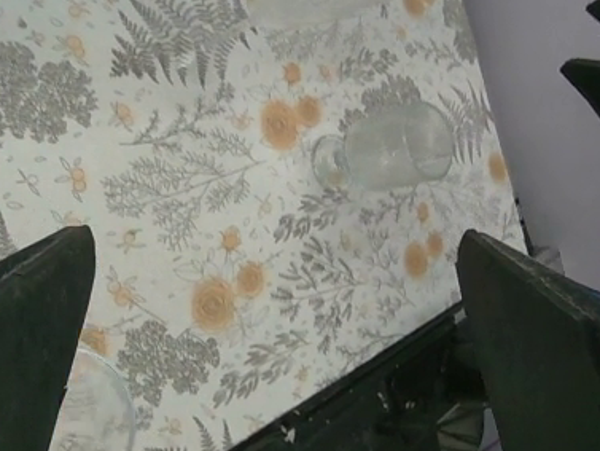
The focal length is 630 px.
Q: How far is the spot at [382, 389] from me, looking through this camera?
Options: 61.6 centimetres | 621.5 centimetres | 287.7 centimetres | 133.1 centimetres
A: 61.6 centimetres
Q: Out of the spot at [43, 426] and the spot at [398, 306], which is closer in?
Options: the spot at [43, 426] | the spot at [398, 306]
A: the spot at [43, 426]
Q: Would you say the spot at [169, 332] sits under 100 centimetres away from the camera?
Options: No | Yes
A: Yes
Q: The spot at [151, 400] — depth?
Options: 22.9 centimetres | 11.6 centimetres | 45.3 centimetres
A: 45.3 centimetres
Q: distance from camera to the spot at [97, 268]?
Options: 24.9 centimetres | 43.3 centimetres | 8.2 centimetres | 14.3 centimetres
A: 43.3 centimetres
